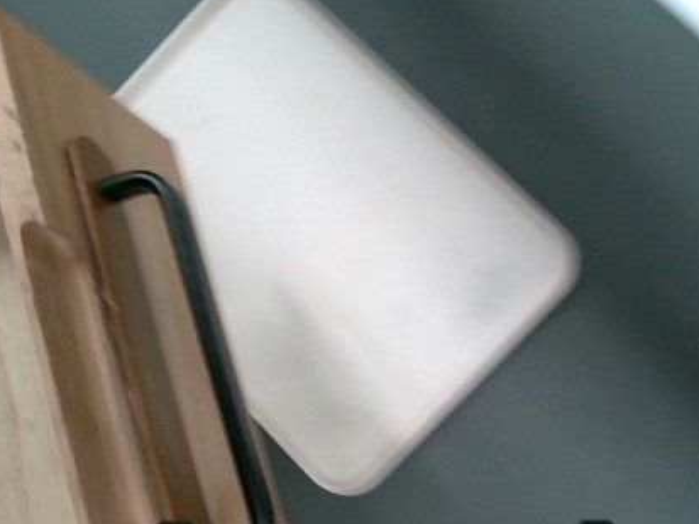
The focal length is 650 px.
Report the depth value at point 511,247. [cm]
Looking through the camera, point 511,247 is about 51.3 cm away.
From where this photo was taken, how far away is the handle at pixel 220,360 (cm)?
From the viewpoint of this photo, the handle at pixel 220,360 is 21.3 cm away.
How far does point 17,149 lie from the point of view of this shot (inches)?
Point 17,149 is at a depth of 8.1 in.
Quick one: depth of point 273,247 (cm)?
Looking through the camera, point 273,247 is about 55.6 cm away.
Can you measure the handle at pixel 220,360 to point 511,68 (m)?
As the crow flies, the handle at pixel 220,360 to point 511,68 is 0.413 m.
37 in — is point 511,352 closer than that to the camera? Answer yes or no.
Yes
